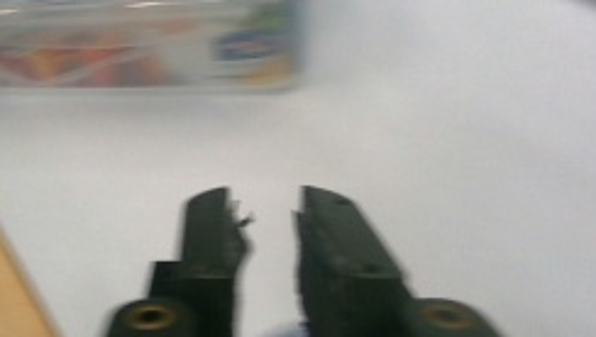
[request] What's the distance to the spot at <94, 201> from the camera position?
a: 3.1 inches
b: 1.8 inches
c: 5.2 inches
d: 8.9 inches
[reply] d: 8.9 inches
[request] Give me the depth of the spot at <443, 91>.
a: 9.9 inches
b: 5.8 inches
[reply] a: 9.9 inches
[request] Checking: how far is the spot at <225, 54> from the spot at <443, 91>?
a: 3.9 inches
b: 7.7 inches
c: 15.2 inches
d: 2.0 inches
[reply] a: 3.9 inches
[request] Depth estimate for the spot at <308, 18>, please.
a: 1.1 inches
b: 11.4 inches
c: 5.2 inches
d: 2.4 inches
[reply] b: 11.4 inches
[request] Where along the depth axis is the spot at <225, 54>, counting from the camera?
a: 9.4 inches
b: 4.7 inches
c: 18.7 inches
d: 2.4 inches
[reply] a: 9.4 inches
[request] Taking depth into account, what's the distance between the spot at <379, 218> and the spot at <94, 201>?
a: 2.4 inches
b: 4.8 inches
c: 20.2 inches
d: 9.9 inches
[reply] b: 4.8 inches
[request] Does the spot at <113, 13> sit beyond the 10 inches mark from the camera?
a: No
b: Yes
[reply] a: No
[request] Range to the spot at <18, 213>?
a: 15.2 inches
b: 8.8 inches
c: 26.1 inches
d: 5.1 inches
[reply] b: 8.8 inches
